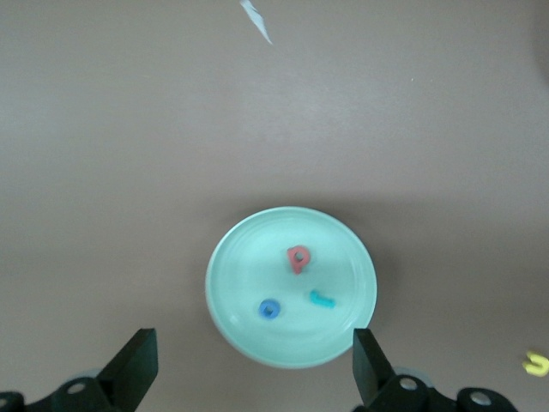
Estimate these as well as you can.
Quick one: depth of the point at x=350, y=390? ~43.0 cm
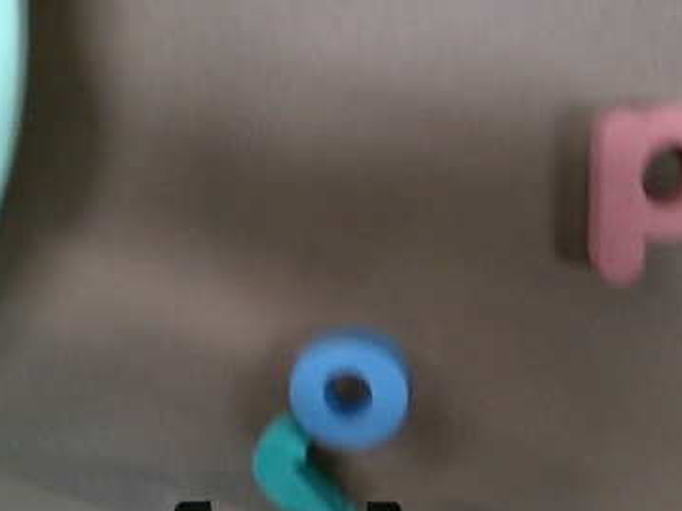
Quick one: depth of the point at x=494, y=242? ~14.9 cm
